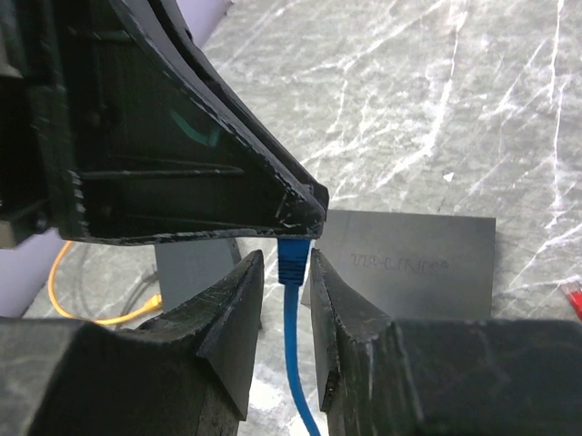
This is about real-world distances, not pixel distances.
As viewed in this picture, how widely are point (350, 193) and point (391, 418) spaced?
0.368m

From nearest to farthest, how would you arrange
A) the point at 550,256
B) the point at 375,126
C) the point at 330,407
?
1. the point at 330,407
2. the point at 550,256
3. the point at 375,126

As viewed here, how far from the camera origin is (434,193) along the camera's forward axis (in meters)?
0.356

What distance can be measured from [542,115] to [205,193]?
0.360 m

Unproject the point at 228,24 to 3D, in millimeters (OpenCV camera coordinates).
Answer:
(-129, -359, 664)

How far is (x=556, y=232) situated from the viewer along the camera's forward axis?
0.296 meters

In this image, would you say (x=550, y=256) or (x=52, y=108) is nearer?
(x=52, y=108)

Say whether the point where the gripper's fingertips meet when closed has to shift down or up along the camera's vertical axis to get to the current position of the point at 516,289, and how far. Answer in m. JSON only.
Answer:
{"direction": "down", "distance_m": 0.042}

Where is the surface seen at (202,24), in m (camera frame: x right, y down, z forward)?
(-0.188, -0.376, 0.699)

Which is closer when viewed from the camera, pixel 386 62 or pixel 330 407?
pixel 330 407

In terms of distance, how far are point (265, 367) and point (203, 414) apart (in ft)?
0.985

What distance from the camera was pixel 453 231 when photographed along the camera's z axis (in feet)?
1.010

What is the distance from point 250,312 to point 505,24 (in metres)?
0.462

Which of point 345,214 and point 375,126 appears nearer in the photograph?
point 345,214

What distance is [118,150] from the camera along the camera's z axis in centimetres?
11.7

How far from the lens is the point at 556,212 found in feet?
0.993

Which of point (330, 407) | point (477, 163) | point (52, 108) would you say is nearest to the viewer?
point (330, 407)

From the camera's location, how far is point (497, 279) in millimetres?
299

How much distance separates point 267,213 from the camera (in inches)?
5.05

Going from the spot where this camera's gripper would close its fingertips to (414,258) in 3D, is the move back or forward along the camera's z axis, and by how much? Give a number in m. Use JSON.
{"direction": "forward", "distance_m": 0.163}

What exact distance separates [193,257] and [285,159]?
31.6cm

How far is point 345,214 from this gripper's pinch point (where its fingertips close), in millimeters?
217

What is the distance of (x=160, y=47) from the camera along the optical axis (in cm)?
9.9

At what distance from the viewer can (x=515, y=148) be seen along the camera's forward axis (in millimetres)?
342

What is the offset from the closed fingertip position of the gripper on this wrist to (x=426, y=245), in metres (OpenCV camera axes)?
(0.118, 0.008, 0.164)

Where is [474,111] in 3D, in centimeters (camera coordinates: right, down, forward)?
(18.7, -11.1, 37.7)

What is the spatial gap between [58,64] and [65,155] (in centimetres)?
2.5
